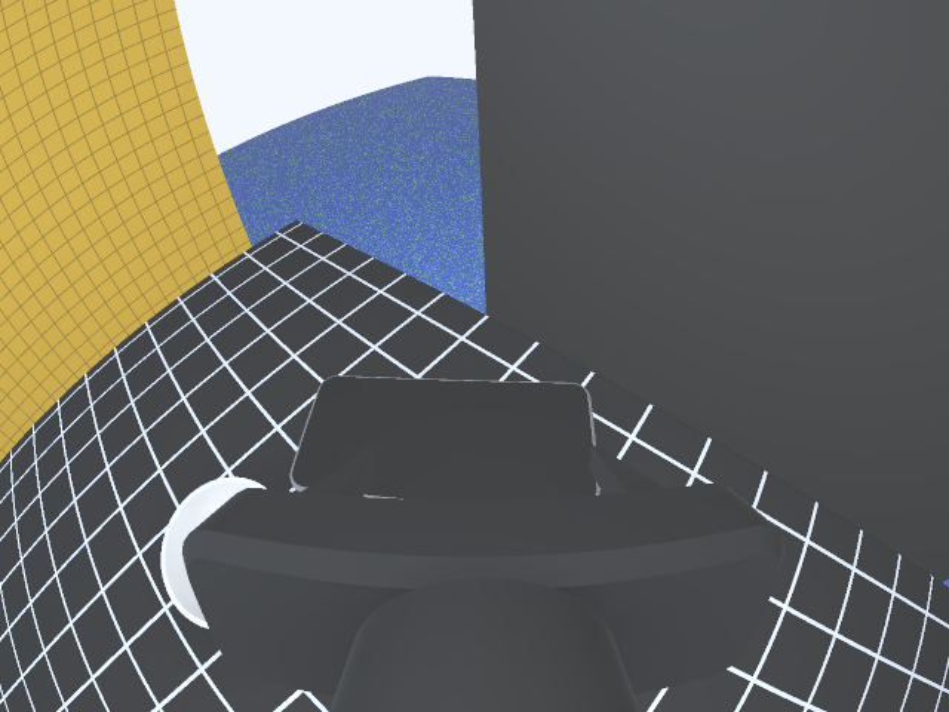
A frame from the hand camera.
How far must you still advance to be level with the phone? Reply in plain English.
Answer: The forward offset of the phone from the gripper's fingertips along the gripper's axis is 4.3 cm.
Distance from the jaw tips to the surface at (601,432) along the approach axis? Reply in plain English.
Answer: Only counting the approach direction, the surface at (601,432) is forward of the fingertip plane by 5.1 cm.
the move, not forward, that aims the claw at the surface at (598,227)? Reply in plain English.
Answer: Depth aside, aligning with the surface at (598,227) needs a move of 15.5 cm right and 15.8 cm up.
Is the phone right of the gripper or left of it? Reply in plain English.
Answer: The phone lies to the gripper's left.
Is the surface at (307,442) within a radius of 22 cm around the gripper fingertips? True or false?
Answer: True.
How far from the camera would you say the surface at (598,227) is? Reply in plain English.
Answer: From the viewpoint of this photo, the surface at (598,227) is 51.2 cm away.
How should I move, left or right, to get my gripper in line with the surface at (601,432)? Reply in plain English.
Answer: In the photo, the surface at (601,432) is found to the right of the gripper.
